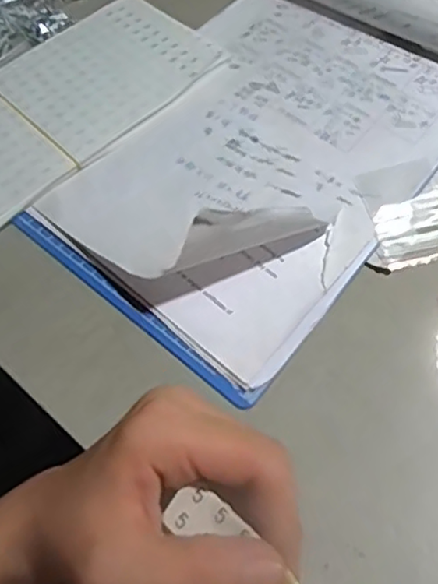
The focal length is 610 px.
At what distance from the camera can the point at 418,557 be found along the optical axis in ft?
0.960

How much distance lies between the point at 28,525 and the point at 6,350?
11.1 cm

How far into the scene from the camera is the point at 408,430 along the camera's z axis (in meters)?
0.318

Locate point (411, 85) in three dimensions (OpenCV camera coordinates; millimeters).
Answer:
(138, -149, 404)

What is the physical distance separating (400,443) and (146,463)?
136mm

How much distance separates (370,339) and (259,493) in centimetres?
12.6

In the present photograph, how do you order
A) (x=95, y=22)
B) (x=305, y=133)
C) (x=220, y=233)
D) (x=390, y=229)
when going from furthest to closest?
(x=95, y=22), (x=305, y=133), (x=390, y=229), (x=220, y=233)

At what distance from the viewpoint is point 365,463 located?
31.7 centimetres

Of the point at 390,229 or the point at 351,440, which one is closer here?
the point at 351,440

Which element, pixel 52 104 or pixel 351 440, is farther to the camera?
pixel 52 104

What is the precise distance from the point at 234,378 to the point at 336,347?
58 millimetres

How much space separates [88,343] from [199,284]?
0.070 meters

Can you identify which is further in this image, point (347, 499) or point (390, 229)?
point (390, 229)

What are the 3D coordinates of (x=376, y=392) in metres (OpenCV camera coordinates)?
(0.086, 0.053, 0.330)

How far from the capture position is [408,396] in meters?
0.325

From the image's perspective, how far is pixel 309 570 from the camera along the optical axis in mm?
302

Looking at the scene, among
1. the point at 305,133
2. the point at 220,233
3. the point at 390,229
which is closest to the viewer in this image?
the point at 220,233

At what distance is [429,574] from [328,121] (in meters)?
0.274

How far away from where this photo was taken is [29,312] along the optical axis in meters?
0.380

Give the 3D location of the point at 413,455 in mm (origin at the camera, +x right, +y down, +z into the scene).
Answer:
(100, 81, 312)

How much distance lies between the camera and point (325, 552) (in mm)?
304

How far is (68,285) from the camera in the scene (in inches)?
15.12

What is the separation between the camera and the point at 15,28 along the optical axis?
1.613 ft
